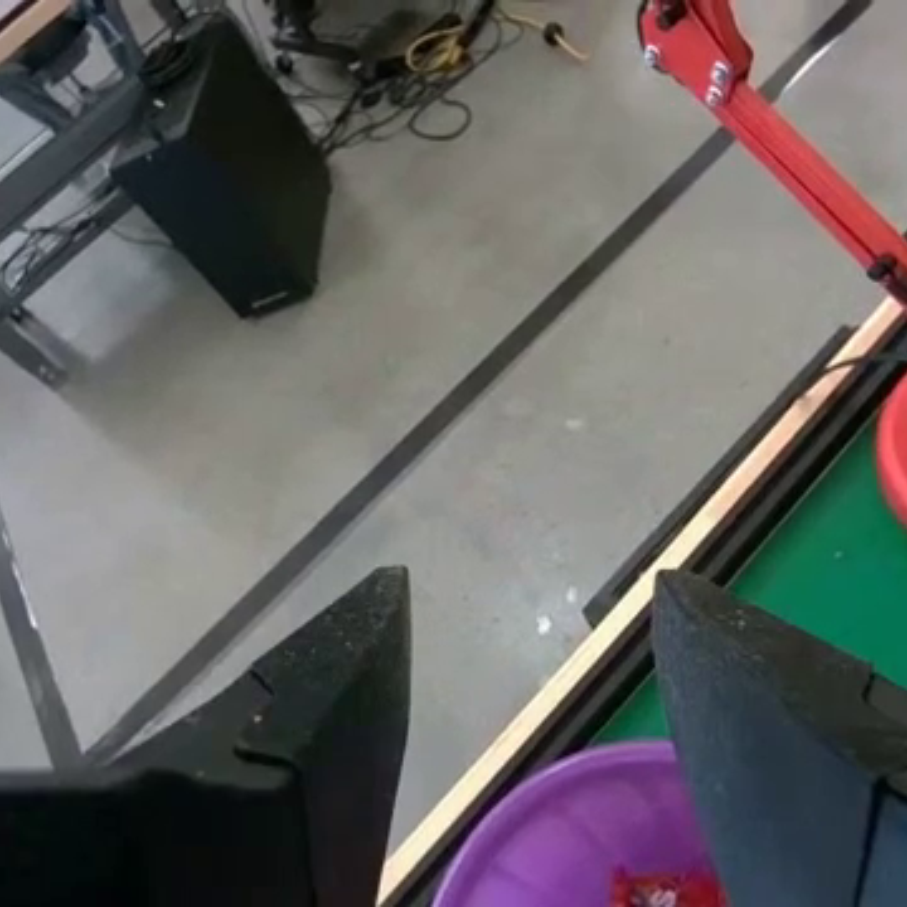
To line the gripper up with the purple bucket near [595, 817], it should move 0.041 meters to the right and 0.179 meters down.
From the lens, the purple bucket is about 0.311 meters away.
